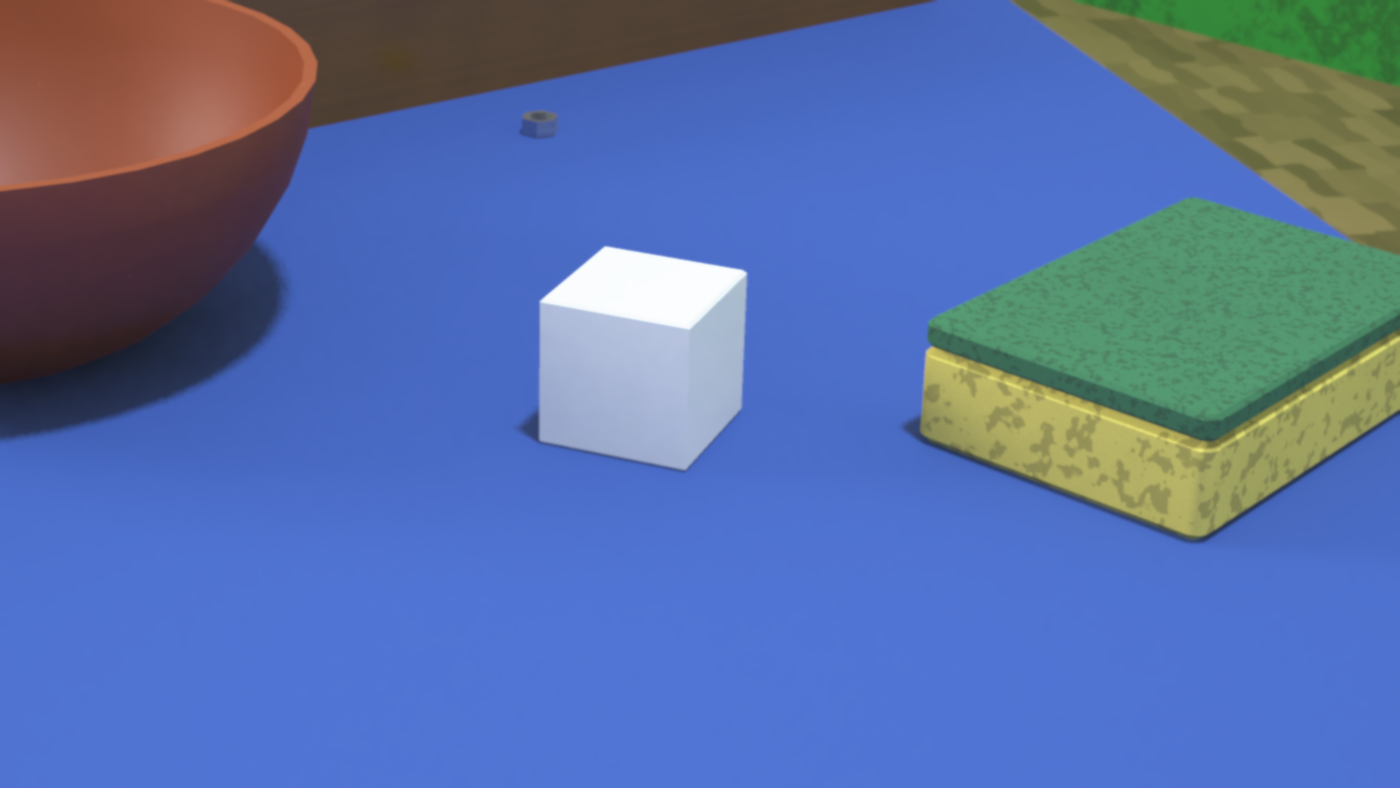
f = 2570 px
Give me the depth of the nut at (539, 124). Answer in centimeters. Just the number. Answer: 74
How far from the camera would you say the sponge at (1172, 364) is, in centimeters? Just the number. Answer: 54
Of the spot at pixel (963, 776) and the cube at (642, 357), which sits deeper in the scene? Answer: cube at (642, 357)
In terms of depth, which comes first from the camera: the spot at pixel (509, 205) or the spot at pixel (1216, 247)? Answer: spot at pixel (1216, 247)
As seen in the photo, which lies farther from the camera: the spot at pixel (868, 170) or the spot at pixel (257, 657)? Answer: spot at pixel (868, 170)
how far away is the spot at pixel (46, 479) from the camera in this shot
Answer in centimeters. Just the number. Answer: 54
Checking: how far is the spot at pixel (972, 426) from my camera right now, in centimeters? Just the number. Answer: 56
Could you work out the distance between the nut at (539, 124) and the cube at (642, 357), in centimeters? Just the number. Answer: 21
